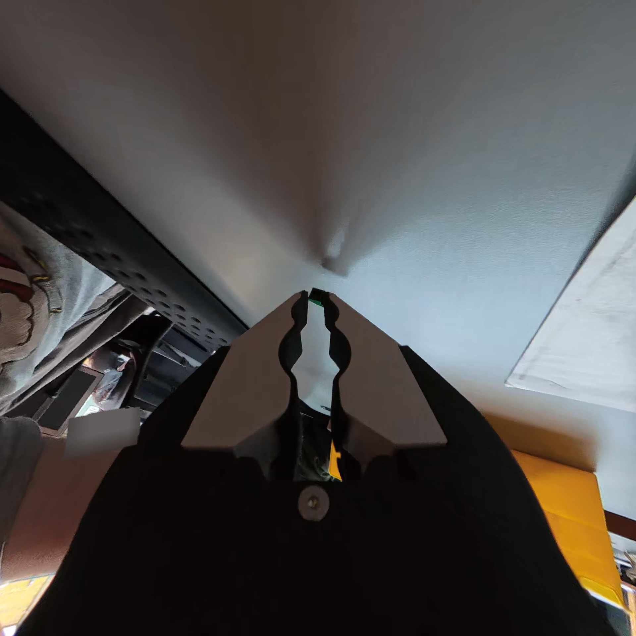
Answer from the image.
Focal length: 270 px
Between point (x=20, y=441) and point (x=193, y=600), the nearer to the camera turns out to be point (x=193, y=600).
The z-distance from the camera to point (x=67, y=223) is 6.9 inches.
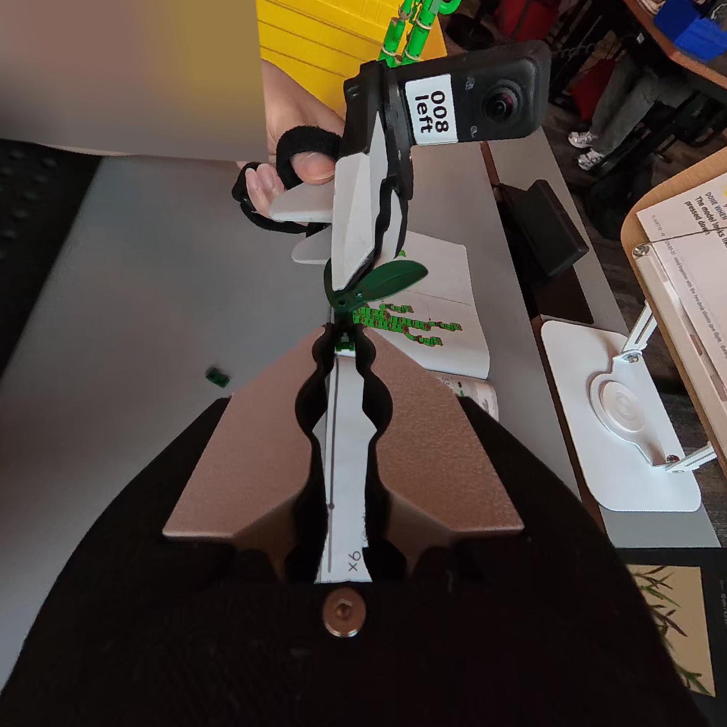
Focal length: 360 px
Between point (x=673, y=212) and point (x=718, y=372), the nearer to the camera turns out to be point (x=718, y=372).
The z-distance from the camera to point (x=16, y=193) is 11.2 inches.
